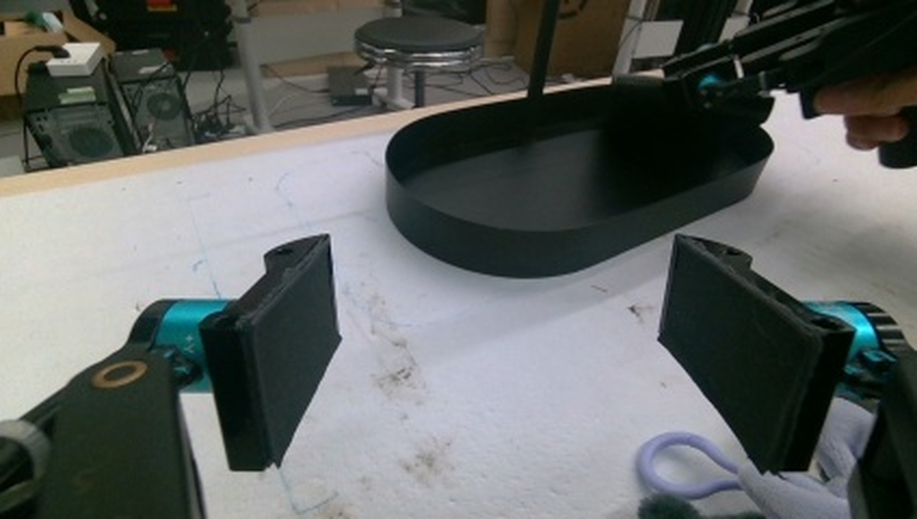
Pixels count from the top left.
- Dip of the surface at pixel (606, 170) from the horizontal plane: 1°
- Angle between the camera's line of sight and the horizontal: 38°
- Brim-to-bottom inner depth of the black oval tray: 3cm
